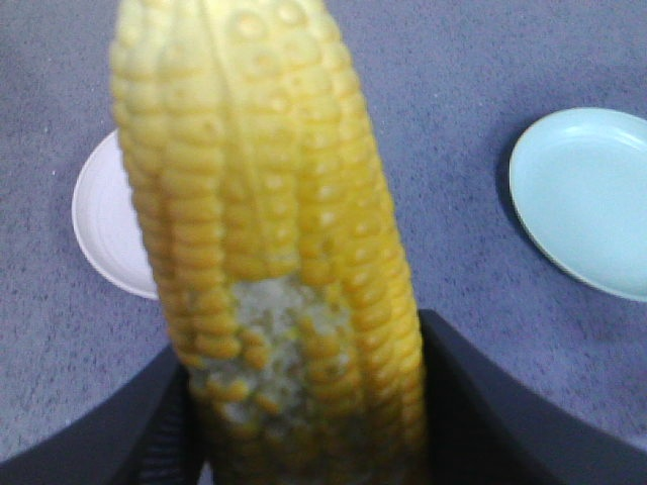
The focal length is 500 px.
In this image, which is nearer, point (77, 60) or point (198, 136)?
point (198, 136)

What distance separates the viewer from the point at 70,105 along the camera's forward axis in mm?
515

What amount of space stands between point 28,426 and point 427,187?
383 mm

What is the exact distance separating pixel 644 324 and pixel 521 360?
116 millimetres

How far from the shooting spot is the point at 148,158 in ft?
0.26

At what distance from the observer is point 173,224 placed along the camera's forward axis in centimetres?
8.0

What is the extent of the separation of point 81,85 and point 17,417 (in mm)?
329

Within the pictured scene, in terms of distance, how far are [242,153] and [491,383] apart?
0.06m

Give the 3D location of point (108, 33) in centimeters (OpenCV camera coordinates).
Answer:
(-22.7, -20.4, 56.2)

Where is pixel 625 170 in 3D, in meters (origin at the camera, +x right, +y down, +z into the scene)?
(0.305, -0.045, 0.491)

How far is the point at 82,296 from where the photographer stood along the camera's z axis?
0.42 meters

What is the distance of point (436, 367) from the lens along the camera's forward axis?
95mm

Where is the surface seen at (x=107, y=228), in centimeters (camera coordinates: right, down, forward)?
(-17.8, 1.1, 43.7)

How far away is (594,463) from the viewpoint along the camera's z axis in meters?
0.06

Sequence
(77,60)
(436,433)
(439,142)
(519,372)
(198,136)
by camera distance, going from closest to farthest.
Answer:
(198,136)
(436,433)
(519,372)
(439,142)
(77,60)

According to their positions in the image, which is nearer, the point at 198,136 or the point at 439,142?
the point at 198,136

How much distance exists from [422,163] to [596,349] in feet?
0.72

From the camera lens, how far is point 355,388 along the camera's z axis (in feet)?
0.29

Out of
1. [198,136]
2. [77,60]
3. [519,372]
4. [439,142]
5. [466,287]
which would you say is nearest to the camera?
[198,136]

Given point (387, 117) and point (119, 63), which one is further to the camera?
point (387, 117)

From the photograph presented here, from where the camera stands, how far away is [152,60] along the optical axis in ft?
0.25

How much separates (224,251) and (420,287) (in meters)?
0.37

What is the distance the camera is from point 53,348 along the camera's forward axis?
0.39 meters
